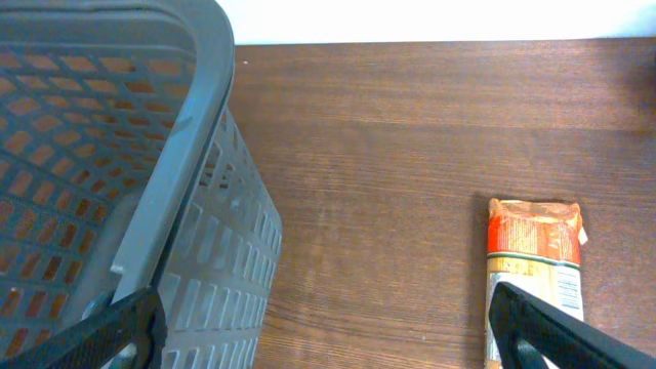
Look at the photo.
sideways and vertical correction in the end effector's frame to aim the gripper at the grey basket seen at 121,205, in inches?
left: 10.8, down: 5.6
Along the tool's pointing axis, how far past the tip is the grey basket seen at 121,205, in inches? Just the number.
12.1
